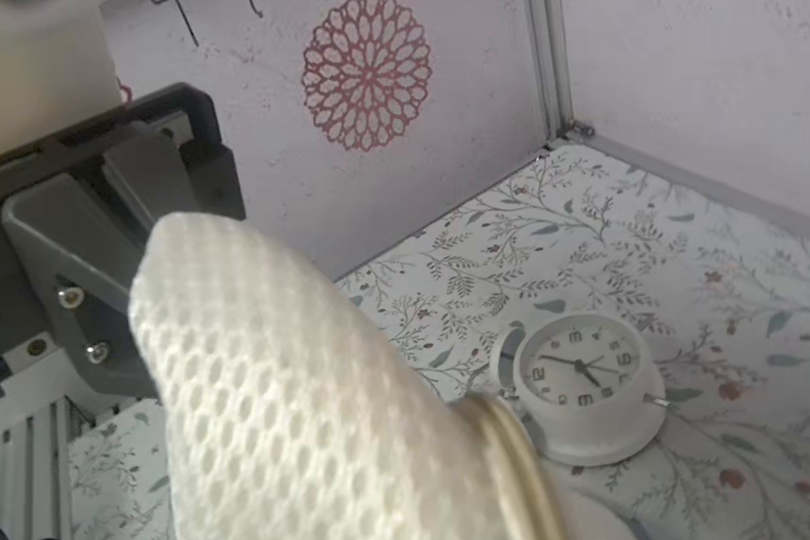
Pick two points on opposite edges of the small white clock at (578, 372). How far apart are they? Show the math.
True span ~ 12.0 cm
Edges: (549, 319), (626, 459)
Apparent span = sqrt((626 - 549)**2 + (459 - 319)**2) = 160 px
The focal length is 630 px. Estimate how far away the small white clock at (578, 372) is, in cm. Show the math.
Distance = focal length * true span / apparent span = 630 * 12.0 / 160 = 47.2 cm
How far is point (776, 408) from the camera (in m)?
0.47
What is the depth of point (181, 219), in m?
0.13
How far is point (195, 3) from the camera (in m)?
0.65
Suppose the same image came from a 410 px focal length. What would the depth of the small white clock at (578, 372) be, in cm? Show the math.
Distance = focal length * true span / apparent span = 410 * 12.0 / 160 = 30.8 cm
